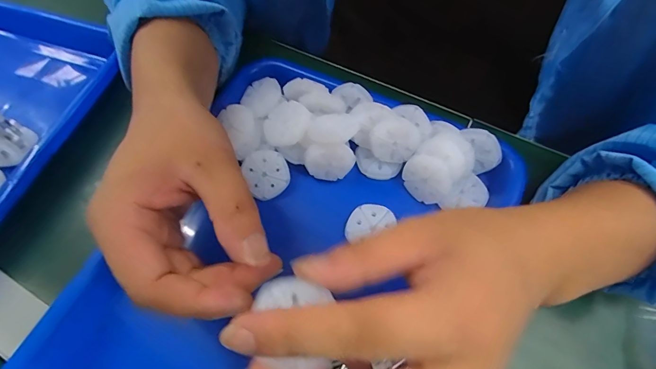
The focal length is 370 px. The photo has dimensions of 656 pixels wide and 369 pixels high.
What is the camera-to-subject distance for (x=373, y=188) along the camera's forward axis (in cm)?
30.4

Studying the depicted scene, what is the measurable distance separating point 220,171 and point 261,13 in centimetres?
23.6

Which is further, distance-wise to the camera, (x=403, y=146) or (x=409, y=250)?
(x=403, y=146)

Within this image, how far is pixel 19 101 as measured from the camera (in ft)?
1.176

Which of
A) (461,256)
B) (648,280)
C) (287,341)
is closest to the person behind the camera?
(287,341)

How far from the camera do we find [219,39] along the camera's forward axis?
30.5 cm

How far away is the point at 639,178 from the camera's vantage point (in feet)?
0.713

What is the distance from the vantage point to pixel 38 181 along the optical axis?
314 millimetres

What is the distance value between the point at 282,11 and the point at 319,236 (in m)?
0.209

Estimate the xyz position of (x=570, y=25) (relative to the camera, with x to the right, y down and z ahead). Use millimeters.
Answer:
(143, -94, 221)

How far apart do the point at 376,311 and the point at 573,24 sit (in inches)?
7.96

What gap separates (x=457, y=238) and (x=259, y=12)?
0.293m

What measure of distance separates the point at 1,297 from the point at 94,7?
100.7 cm

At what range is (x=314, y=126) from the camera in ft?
0.931

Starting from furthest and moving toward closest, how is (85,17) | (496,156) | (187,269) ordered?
(85,17) → (496,156) → (187,269)

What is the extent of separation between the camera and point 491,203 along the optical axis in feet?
0.935

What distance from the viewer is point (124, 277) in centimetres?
16.9

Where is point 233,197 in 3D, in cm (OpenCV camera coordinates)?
(-4.5, 0.6, 18.0)

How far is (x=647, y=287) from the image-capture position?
0.218m

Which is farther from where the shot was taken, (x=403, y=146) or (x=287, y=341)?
(x=403, y=146)

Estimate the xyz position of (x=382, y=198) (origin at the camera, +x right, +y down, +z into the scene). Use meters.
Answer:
(0.044, 0.011, 0.302)

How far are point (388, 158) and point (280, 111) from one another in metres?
0.093
